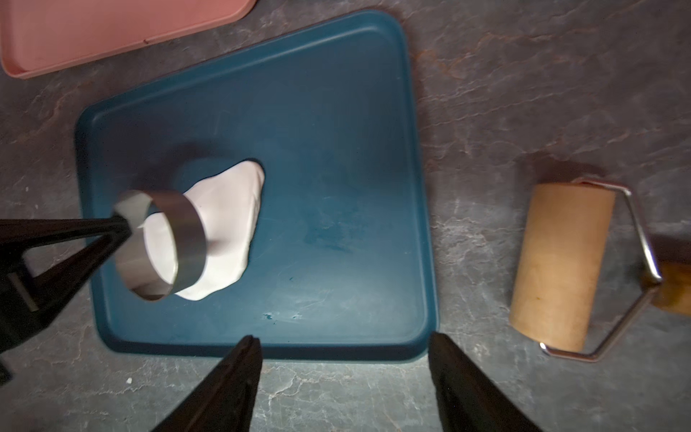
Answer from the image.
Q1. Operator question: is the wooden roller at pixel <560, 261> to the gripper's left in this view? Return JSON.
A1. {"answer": false}

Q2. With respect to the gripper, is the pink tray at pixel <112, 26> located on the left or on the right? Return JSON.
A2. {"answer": "left"}

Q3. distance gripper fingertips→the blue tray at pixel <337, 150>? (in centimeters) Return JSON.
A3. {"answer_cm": 15.6}

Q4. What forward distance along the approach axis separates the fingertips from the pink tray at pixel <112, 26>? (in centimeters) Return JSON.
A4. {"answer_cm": 27.3}

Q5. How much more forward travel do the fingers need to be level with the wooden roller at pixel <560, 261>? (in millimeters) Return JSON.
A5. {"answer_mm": 58}

